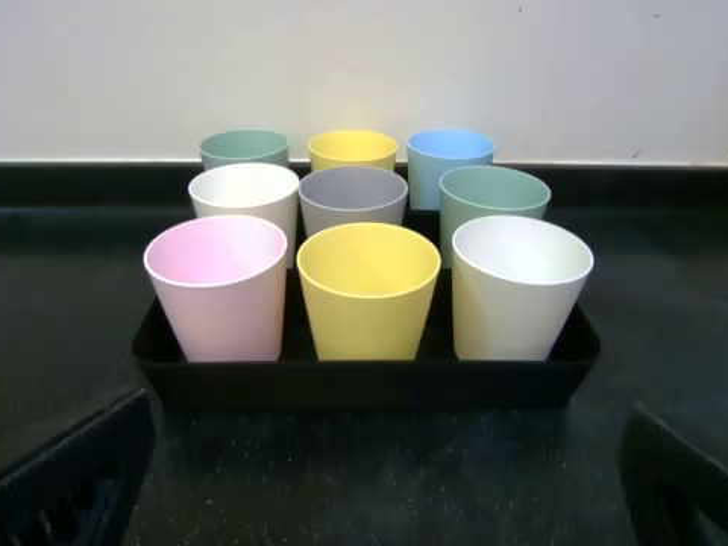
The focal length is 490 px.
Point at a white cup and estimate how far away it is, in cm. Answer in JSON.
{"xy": [520, 285], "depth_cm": 24.3}
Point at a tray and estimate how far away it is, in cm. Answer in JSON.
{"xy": [358, 378], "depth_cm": 26.7}
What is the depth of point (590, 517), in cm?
23.4
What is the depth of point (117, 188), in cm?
47.8
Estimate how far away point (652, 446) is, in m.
0.086
